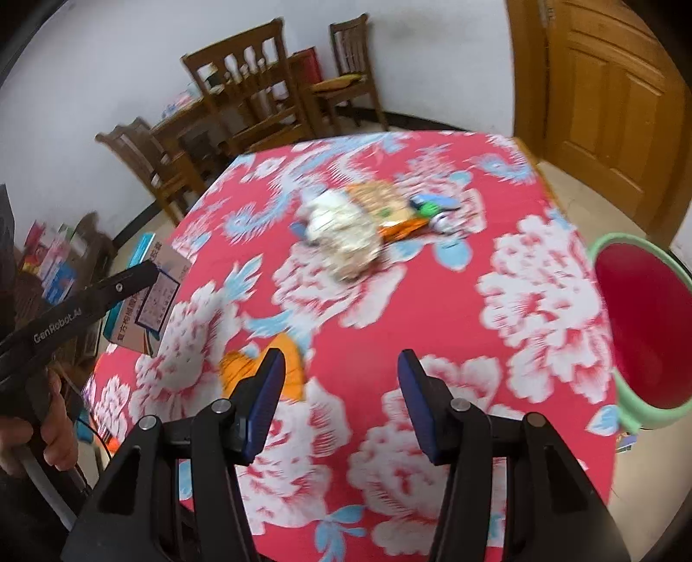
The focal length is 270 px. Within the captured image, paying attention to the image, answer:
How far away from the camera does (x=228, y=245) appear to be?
0.308m

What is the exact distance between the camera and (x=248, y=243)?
0.979 feet

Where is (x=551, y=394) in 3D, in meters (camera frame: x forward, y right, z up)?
(0.126, 0.139, -0.072)

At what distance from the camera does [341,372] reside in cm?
17.9

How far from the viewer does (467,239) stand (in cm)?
22.1

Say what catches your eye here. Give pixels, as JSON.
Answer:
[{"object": "whole bin", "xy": [623, 398]}]

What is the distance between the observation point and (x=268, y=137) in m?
0.993

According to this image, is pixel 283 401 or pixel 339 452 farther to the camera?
pixel 283 401

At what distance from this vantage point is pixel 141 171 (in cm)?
100.4

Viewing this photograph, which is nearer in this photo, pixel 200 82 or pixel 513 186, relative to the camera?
pixel 513 186

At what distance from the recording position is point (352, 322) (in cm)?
20.1

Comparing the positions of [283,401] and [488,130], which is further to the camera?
[488,130]

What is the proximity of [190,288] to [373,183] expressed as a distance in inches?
9.62

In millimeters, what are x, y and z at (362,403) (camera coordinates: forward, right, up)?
(163, 12, -76)

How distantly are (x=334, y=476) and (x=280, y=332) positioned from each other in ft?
0.396

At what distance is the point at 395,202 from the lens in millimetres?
242

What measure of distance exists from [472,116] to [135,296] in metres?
1.607

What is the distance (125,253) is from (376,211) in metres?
2.609
